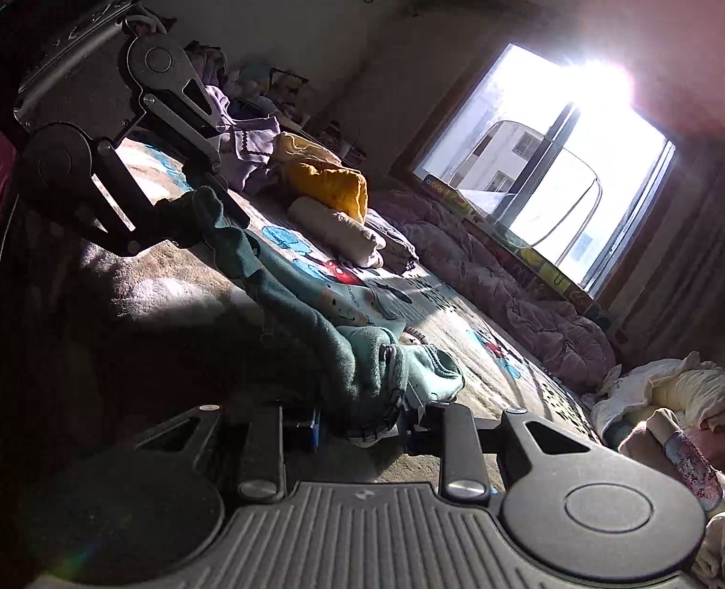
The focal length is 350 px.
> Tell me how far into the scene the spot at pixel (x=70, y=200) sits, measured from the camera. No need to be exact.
approx. 13 cm
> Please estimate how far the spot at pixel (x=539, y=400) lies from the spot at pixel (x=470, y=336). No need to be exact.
approx. 24 cm
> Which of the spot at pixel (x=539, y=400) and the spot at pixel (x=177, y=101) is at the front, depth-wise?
the spot at pixel (x=177, y=101)
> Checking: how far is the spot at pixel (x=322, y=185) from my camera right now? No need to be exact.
approx. 75 cm
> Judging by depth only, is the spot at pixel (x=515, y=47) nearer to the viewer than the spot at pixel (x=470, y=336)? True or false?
false
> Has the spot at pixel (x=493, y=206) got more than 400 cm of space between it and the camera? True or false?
false
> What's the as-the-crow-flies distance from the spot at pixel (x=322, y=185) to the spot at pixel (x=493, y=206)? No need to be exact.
approx. 148 cm
